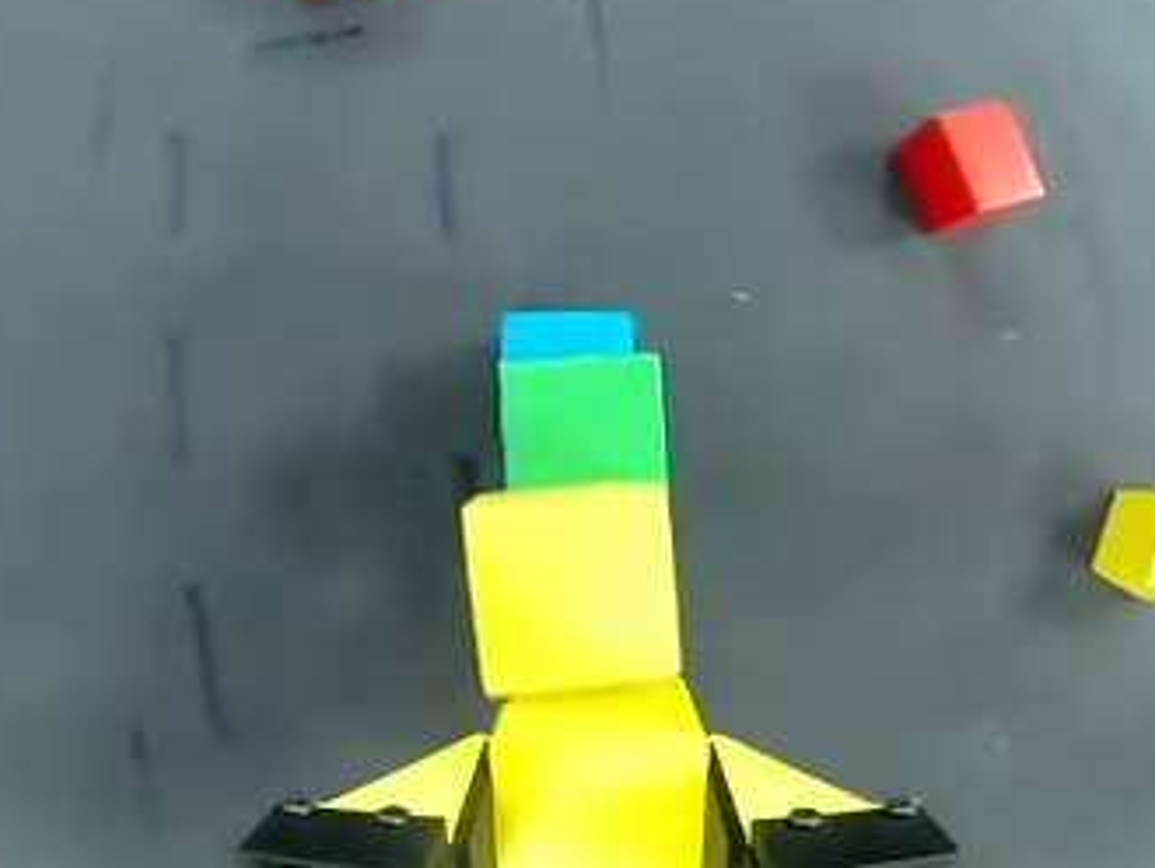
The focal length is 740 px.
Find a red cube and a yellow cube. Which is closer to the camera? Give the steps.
Red cube: pixel (964, 162), depth ≈ 17.5 cm
Yellow cube: pixel (575, 610), depth ≈ 10.9 cm
Depths: 10.9 < 17.5
Closer: yellow cube
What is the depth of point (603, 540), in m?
0.109
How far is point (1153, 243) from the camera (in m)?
0.215
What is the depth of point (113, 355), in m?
0.185
